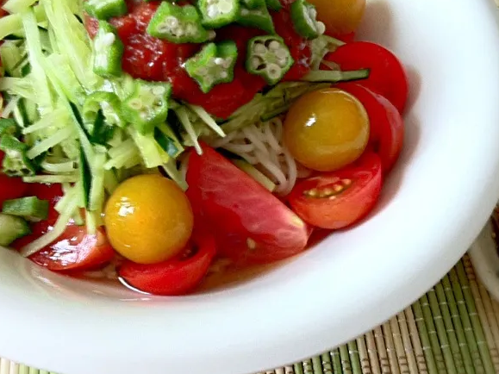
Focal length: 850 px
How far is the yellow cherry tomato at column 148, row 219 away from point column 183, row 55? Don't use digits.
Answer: five centimetres
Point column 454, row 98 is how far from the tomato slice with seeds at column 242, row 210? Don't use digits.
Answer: seven centimetres
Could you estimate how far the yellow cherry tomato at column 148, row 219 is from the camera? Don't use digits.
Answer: twenty-three centimetres
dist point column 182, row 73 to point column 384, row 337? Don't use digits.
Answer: ten centimetres
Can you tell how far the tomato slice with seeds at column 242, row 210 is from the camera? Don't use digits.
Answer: twenty-five centimetres
